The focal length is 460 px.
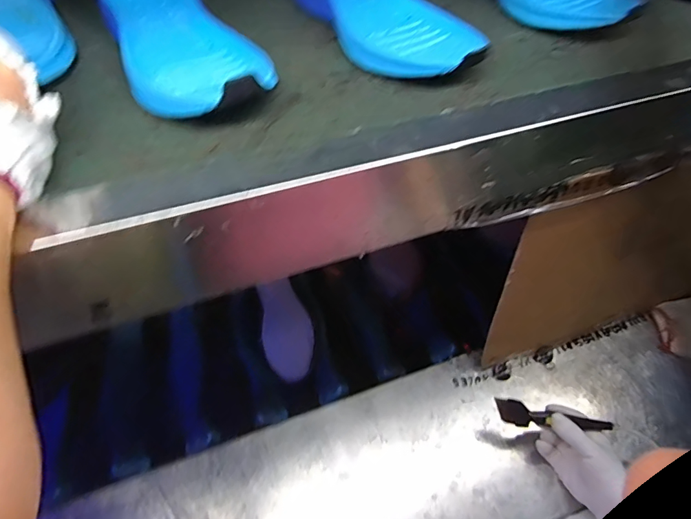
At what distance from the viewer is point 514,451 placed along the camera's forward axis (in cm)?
58.9

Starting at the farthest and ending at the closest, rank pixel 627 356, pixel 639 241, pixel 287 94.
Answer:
1. pixel 639 241
2. pixel 627 356
3. pixel 287 94

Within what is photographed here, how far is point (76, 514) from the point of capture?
1.858 feet

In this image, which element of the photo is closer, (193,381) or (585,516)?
(585,516)

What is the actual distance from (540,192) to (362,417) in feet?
1.254

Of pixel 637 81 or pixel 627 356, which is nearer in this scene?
pixel 637 81

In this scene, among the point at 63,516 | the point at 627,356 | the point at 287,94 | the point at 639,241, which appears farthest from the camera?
the point at 639,241

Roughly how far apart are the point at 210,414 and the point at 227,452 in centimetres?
8.9

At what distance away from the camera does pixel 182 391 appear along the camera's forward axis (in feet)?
2.311

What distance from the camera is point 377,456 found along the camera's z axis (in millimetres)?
591

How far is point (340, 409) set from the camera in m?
0.628

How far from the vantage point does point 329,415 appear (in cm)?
62.4

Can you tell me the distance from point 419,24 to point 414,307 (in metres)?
0.438

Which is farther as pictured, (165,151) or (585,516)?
(585,516)

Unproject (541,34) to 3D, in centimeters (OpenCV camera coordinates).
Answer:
(19.3, -22.1, 43.2)

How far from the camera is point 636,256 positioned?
30.52 inches

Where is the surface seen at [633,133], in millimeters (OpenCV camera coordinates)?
(360, -157, 539)

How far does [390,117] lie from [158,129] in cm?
17.8

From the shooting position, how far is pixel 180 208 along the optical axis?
300mm

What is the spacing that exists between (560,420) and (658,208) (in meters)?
0.403

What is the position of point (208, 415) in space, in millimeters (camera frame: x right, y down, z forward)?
(-195, 224, 680)

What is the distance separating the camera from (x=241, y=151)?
1.124 feet

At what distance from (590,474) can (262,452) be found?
15.79 inches
